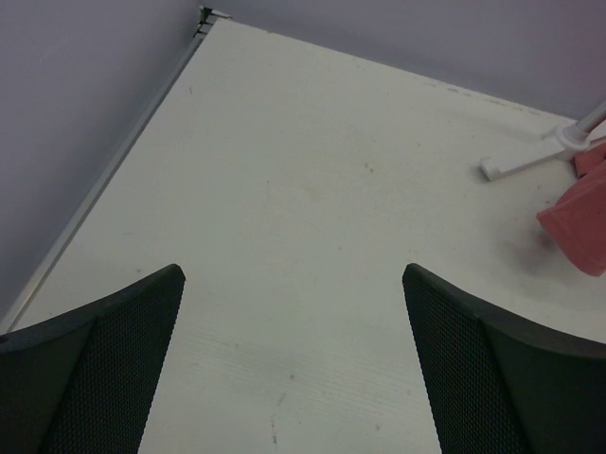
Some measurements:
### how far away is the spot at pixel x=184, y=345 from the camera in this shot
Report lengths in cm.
35.6 cm.

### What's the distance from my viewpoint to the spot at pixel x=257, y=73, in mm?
572 mm.

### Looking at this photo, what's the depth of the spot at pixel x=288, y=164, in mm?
489 mm.

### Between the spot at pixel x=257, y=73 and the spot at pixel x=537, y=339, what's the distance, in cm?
57.9 cm.

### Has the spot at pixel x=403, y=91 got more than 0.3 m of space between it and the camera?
Yes.

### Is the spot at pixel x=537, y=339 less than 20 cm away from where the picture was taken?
Yes.

